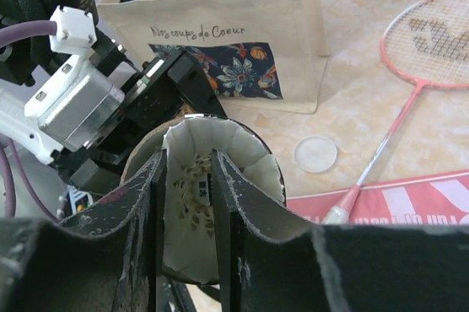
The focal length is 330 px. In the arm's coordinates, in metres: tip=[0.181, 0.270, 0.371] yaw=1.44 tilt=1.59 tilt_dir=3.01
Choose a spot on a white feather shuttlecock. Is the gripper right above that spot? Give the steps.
White feather shuttlecock: pixel (259, 169)
Going straight down, the gripper lands at: (190, 157)
Gap right in the picture ~ 0.028 m
Gap up in the picture ~ -0.005 m
Picture right, in the arm's axes = (cos(yaw), sin(yaw)) = (cos(1.44), sin(1.44)) = (0.130, 0.991)
Picture up, in the arm's axes = (-sin(yaw), cos(yaw)) = (-0.991, 0.130)
Move = gap right * picture right + gap up * picture up = 0.028 * (0.130, 0.991) + (-0.005) * (-0.991, 0.130) = (0.009, 0.027) m
Goal = tip + move = (0.181, 0.270) + (0.009, 0.027) = (0.190, 0.297) m
Length of the move = sqrt(0.009**2 + 0.027**2) = 0.028 m
Lined up (within 0.02 m)? 0.028 >= 0.02, so no
